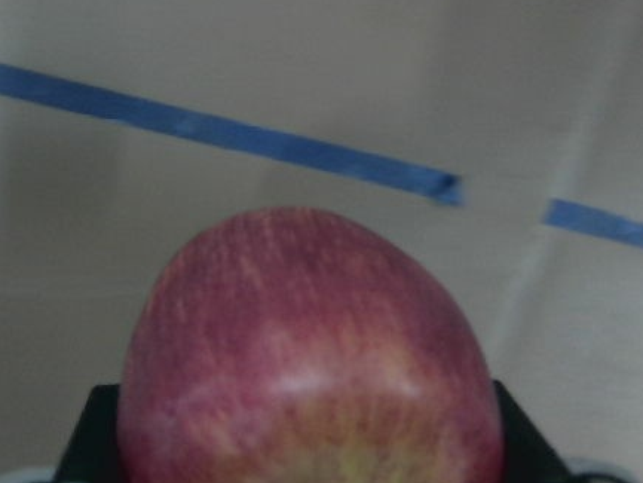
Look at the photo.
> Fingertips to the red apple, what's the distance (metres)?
About 0.040m.
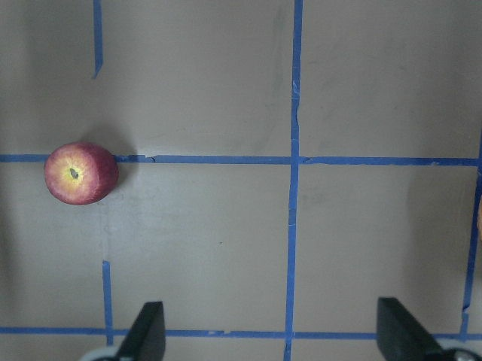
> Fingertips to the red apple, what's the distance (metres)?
About 0.302m.
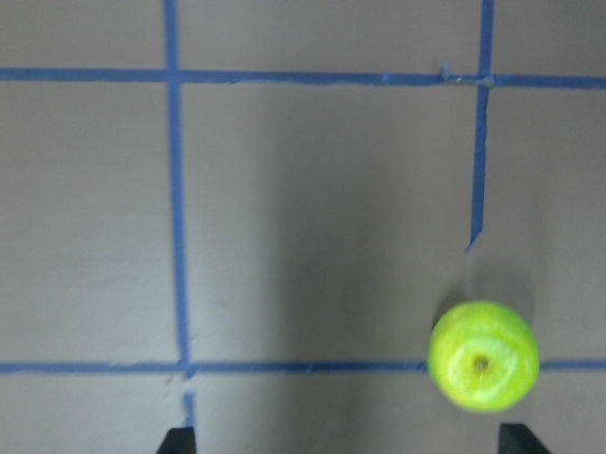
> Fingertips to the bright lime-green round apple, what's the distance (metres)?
About 0.245m.
